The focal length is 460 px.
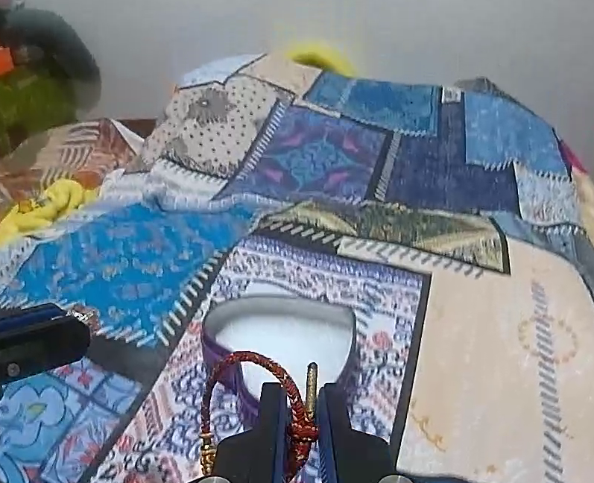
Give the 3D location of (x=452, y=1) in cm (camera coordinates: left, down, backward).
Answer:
(-50.1, -79.4, -130.5)

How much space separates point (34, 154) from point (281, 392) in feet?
4.34

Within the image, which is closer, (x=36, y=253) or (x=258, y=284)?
(x=258, y=284)

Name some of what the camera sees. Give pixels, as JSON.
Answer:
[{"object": "red bracelet", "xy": [260, 370]}]

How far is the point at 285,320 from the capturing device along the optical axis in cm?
30.9

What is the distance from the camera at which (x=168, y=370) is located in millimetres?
311

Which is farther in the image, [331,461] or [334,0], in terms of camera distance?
[334,0]

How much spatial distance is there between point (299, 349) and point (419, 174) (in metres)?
0.47

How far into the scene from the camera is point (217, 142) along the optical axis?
71.9 cm

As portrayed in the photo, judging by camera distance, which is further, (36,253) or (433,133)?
(433,133)

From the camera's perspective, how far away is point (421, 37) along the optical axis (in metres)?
1.40

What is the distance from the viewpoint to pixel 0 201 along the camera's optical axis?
36.62 inches

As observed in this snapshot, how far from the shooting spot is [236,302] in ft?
1.02

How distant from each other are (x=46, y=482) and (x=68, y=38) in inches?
69.63

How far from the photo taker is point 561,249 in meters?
0.51

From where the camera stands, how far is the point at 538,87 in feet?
4.52

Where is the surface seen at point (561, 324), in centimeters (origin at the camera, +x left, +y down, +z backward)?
(-22.4, 6.6, -34.0)

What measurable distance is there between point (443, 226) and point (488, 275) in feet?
0.29
